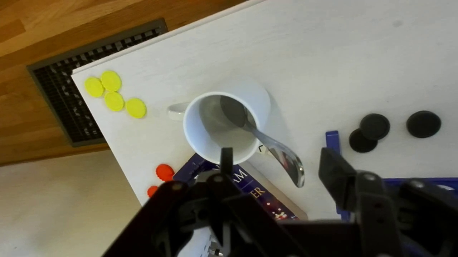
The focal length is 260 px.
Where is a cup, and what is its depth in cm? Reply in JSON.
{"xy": [212, 134], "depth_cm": 30.8}
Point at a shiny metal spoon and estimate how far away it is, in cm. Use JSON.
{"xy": [234, 110], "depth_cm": 34.1}
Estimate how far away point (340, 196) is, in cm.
13.9
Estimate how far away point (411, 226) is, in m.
0.115
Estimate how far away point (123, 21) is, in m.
1.082
